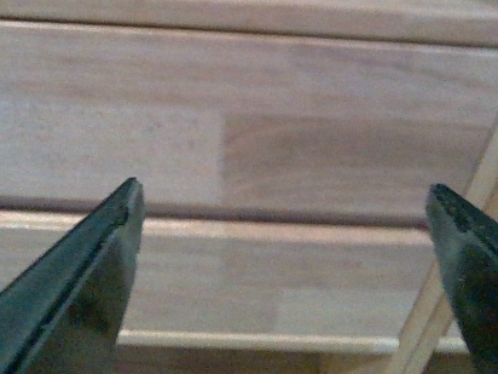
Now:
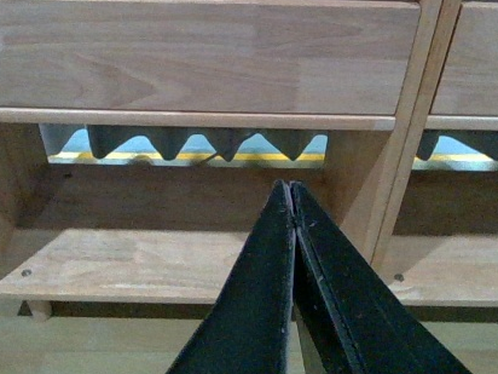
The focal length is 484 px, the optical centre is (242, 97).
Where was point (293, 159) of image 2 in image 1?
hidden
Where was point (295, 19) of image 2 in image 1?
[275, 253]
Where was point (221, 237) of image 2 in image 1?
out of view
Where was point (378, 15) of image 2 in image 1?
[385, 250]
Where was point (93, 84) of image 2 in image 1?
hidden
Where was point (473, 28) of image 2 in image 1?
out of view
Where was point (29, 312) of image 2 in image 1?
out of view
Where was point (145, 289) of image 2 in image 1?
out of view
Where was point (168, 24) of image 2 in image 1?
hidden
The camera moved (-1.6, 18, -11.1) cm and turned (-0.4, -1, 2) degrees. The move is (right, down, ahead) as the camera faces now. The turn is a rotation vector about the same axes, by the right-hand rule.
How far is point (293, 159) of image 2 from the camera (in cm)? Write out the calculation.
Same point in image 1: hidden, so can't triangulate
Depth by eye ~ 111.7 cm
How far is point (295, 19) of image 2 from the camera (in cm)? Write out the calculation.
Same point in image 1: (275, 253)
Lens distortion: small
With the camera's turn undone = (275, 253) rotated by (0.4, 1, -2) degrees = (289, 248)
Shift in y = 248 - 19 = 229 px
Pixels from centre = 248 - 97 = 151 px
Depth = (focal length * move down - pixels from centre * move ahead) / shift = (484 * 18 - 151 * (-11.1)) / 229 = (8712 - (-1676.1)) / 229 = 10388.1 / 229 = 45.4 cm
